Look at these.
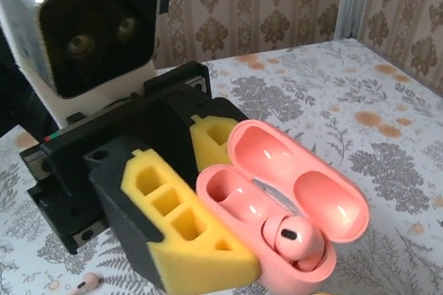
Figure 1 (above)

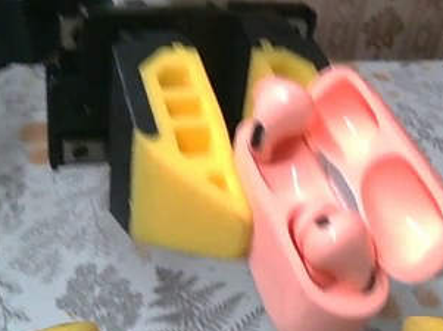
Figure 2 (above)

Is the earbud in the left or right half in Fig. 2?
right
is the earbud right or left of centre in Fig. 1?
right
